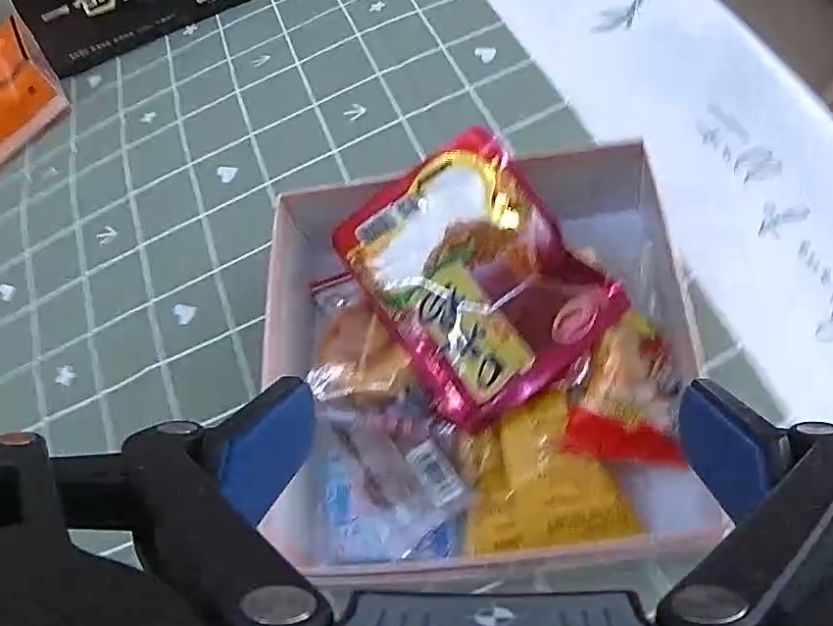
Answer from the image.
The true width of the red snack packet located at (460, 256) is 9.5 cm.
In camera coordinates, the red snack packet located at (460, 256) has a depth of 35.0 cm.
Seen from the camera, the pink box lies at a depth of 39.7 cm.
